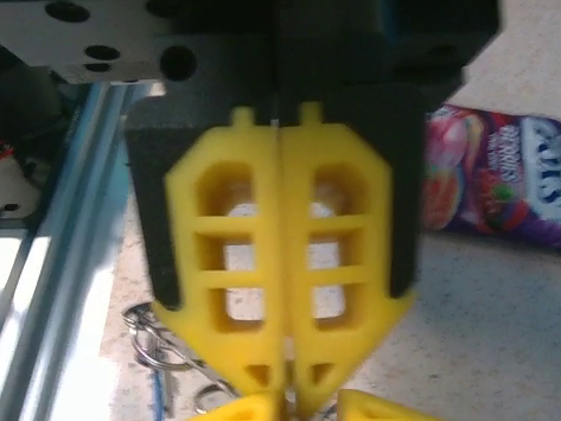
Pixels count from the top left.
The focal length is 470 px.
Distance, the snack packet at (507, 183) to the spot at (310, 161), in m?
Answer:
0.260
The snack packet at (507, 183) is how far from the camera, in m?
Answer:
0.300
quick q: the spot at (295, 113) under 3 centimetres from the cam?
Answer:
no
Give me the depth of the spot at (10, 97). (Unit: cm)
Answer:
32.3
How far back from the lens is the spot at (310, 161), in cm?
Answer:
8.4
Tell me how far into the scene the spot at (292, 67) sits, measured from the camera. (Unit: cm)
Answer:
8.1
